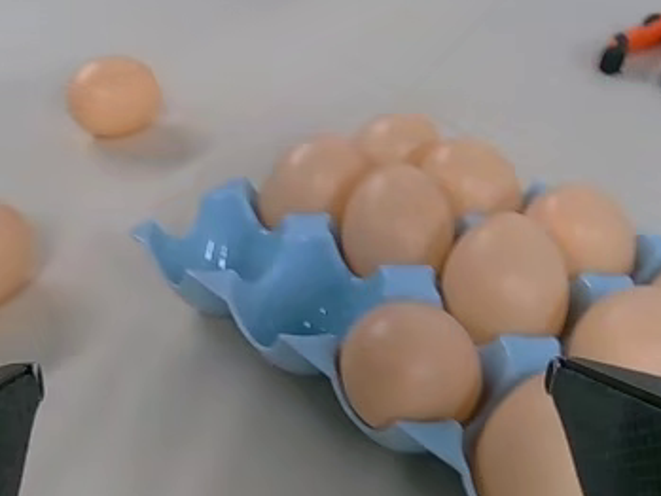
Prompt: Nearer to camera: pixel (377, 364), or pixel (463, 171)? Tell me briefly.
Response: Looks like pixel (377, 364).

Prompt: Judge whether pixel (290, 207) lies more than 20 cm away from the camera. Return a boolean.
Response: true

Prompt: Tell me how far into the scene pixel (442, 423) sits, measured from the camera. In centimetres, please. Tell me briefly.
Response: Close to 20.6 cm.

Prompt: what is distance of pixel (544, 345) to the camera
In centimetres, please. Tell me briefly.
Response: Its depth is about 23.0 cm.

Prompt: Is pixel (169, 260) more than 51 cm from where the picture was taken? Return a boolean.
Response: false

Prompt: Give me the range from the camera to pixel (489, 228). In centimetres, please. Tell me briefly.
Response: Around 25.7 cm.

